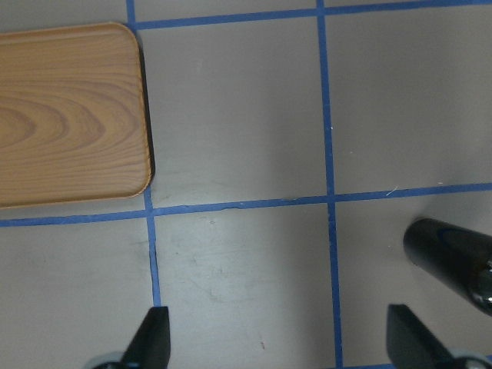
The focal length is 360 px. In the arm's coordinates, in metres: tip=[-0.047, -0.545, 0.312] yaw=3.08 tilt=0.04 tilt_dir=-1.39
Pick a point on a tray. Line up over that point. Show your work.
Tray: at (75, 138)
Spot straight below the gripper: (260, 213)
Offset right in the image ≈ -0.240 m
Offset up in the image ≈ 0.100 m
Image right, in the arm's axes = (cos(yaw), sin(yaw)) = (cos(3.08), sin(3.08)) = (-0.998, 0.062)
Image up, in the arm's axes = (-sin(yaw), cos(yaw)) = (-0.062, -0.998)
Move = offset right * image right + offset up * image up = -0.240 * (-0.998, 0.062) + 0.100 * (-0.062, -0.998) = (0.233, -0.115) m
Target = tip + move = (-0.047, -0.545) + (0.233, -0.115) = (0.186, -0.660) m
Distance to move = sqrt(0.233^2 + (-0.115)^2) = 0.260 m
Already lined up (within 0.02 m)? 0.260 >= 0.02, so no
